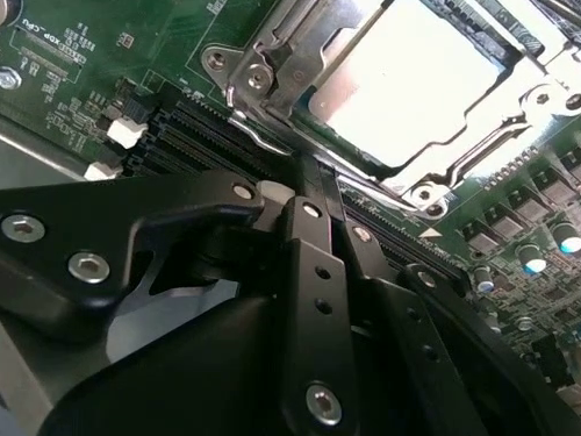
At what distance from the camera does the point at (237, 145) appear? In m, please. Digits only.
0.158
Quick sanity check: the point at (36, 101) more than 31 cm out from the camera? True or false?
False
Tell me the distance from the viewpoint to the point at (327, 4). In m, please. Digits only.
0.121
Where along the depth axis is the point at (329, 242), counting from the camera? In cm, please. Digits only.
11.1
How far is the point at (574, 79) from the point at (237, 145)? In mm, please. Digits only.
106
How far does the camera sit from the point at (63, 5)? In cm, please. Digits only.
13.1
